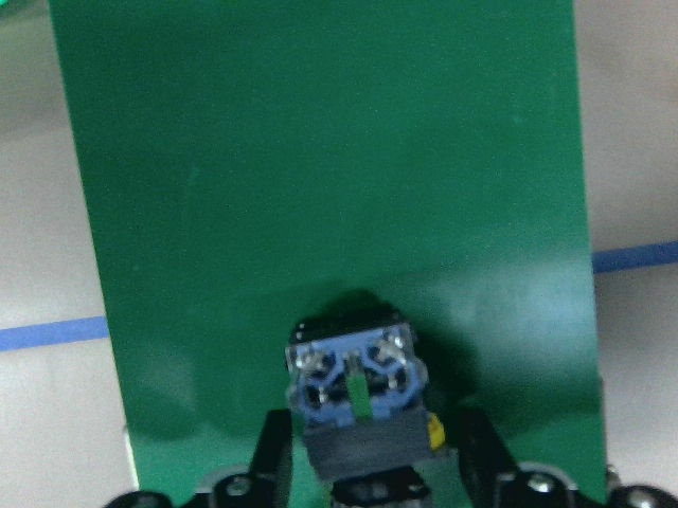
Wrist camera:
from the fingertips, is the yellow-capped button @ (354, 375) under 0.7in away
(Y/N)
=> N
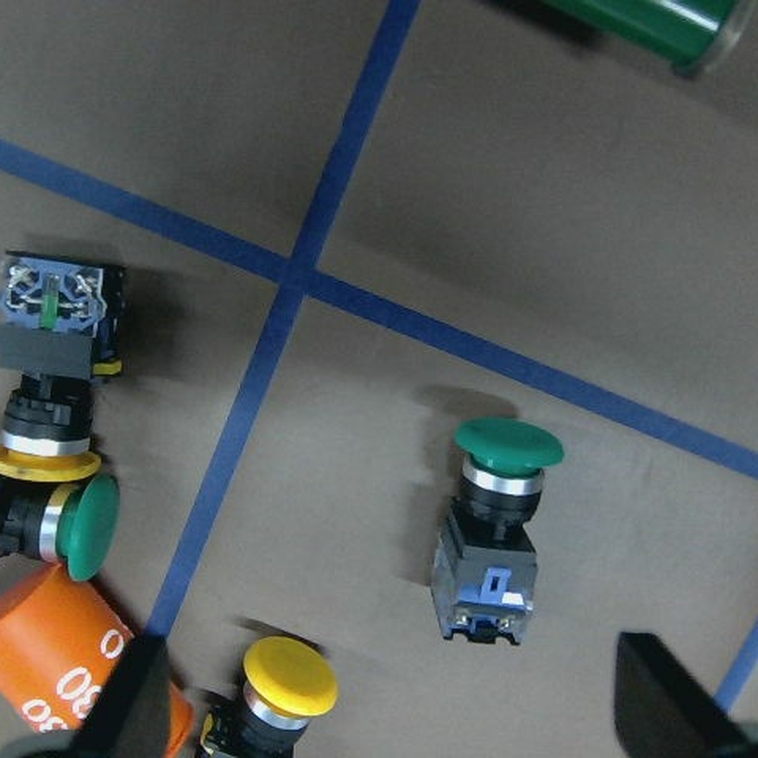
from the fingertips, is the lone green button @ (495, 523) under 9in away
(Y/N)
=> Y
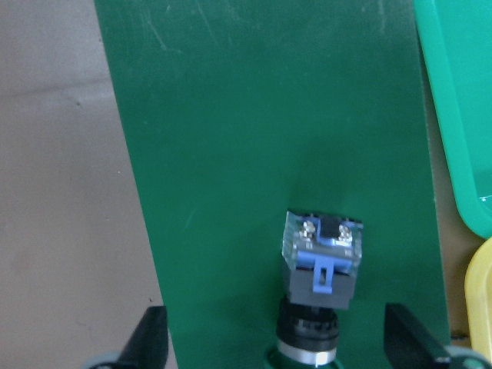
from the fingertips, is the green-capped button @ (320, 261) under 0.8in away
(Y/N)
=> N
